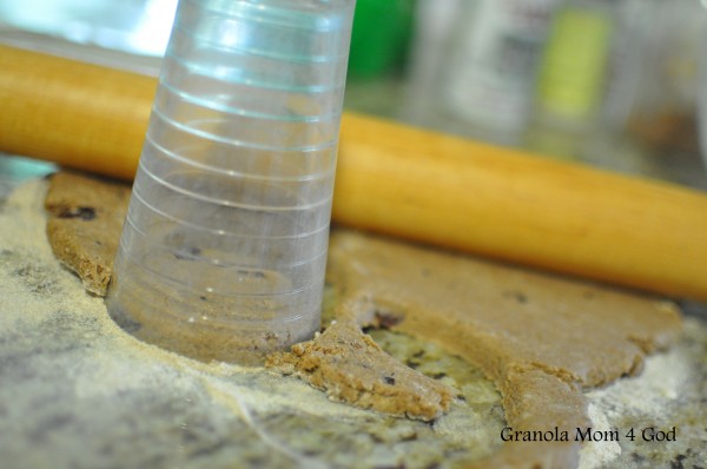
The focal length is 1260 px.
1. is the dough with chocolate chips at 428,306 further away than 0.26 m from cam
(1) Yes
(2) No
(1) Yes
2. is the dough scrap at 364,374 further away than 0.19 m from cam
(1) Yes
(2) No
(1) Yes
3. is the point at 108,390 further away than 1 m from cam
(1) Yes
(2) No
(2) No
